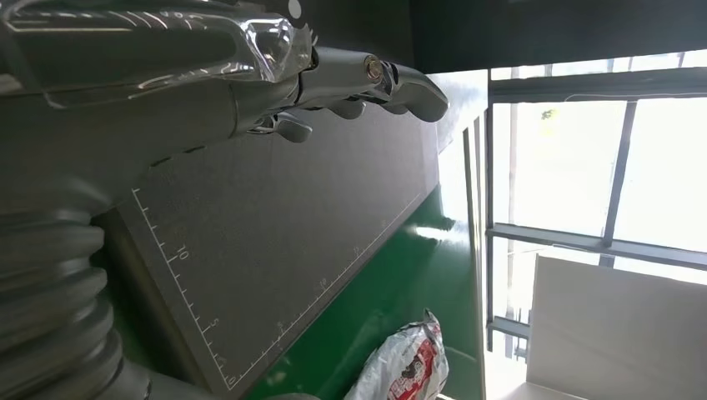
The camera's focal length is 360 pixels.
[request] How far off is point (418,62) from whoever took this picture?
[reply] 0.399 m
